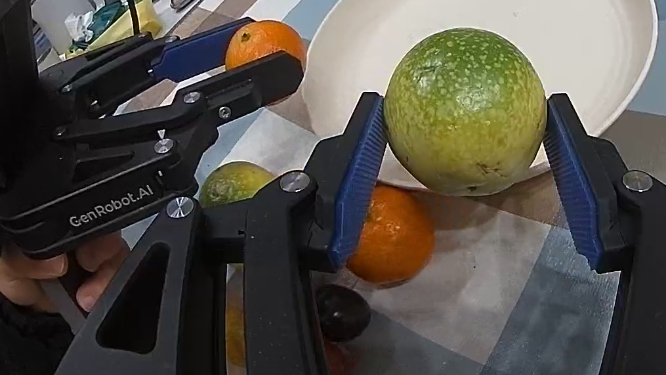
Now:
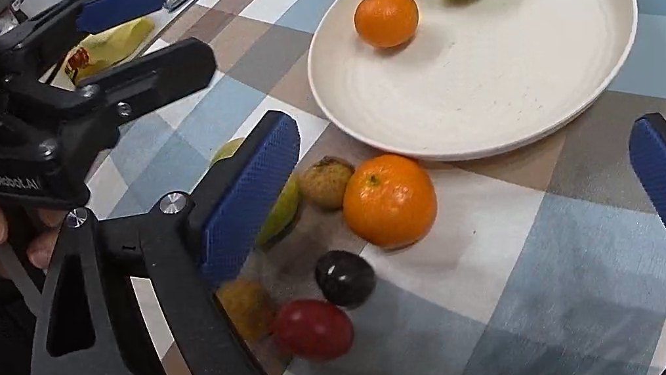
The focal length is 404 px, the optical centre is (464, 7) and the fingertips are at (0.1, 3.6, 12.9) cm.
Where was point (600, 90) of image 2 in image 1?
[620, 110]
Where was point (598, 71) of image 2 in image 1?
[617, 88]
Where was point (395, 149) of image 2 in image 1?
[392, 181]
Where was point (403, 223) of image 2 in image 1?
[398, 257]
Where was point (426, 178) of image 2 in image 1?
[424, 211]
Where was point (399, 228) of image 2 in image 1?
[394, 263]
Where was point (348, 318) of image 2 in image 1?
[343, 354]
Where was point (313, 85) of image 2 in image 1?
[307, 98]
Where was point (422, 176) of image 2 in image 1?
[419, 209]
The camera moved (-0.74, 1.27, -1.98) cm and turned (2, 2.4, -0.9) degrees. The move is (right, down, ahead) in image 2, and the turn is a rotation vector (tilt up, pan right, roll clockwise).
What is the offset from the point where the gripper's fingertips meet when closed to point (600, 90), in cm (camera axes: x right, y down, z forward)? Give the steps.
In image 1: (620, 110)
Lens distortion: too large to triangulate
Estimated depth: about 16.7 cm
Right of the camera: about 5.9 cm
Down from the camera: about 3.6 cm
From the fingertips = (right, down, depth) - fingertips = (5.9, 3.6, 16.7) - (0.1, 3.6, 12.9) = (5.8, 0.0, 3.8) cm
Between the fingers? no
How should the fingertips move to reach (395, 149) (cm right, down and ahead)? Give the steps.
In image 1: (392, 181)
Lens distortion: too large to triangulate
Estimated depth: about 16.5 cm
Right of the camera: about -3.0 cm
Down from the camera: about 6.1 cm
From the fingertips = (right, down, depth) - fingertips = (-3.0, 6.1, 16.5) - (0.1, 3.6, 12.9) = (-3.1, 2.5, 3.6) cm
Between the fingers? no
